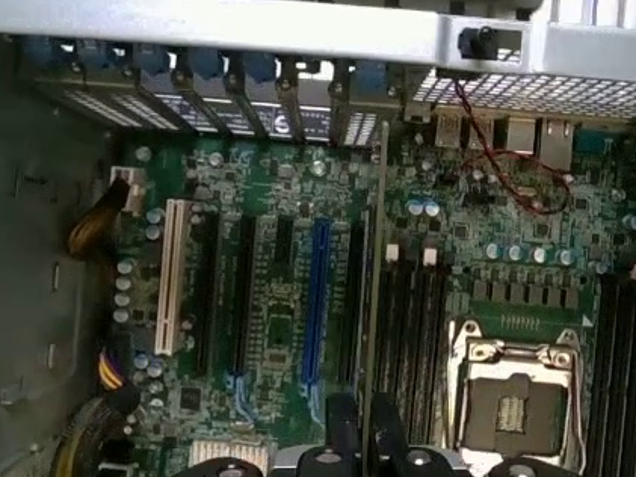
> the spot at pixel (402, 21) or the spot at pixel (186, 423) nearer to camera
The spot at pixel (402, 21)
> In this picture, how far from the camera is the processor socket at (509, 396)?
About 33.4 centimeters
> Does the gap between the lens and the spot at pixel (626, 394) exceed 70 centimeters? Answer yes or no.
No
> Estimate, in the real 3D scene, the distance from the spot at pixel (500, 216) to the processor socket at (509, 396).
About 10.1 centimeters
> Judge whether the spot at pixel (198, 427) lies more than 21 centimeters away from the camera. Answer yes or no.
Yes
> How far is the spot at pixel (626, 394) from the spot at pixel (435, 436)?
About 11.0 centimeters
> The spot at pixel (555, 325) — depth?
About 33.5 centimeters
